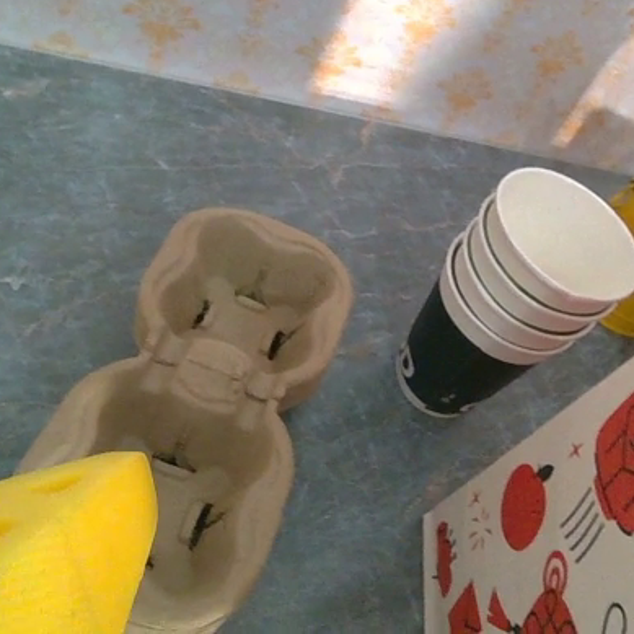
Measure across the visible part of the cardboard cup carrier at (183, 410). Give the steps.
Actual size ~ 9.8 cm
Opposite edges: (111, 364), (293, 482)
Size in pixels = sqrt((293 - 111)**2 + (482 - 364)**2) = 217 px
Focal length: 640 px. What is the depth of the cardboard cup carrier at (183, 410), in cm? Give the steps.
Distance = focal length * actual size / size in pixels = 640 * 9.8 / 217 = 28.9 cm
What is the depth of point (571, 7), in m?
0.58
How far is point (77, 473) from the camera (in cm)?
8.3
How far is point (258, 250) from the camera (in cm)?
37.3
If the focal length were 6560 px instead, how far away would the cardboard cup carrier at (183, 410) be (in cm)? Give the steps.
Distance = focal length * actual size / size in pixels = 6560 * 9.8 / 217 = 296.3 cm
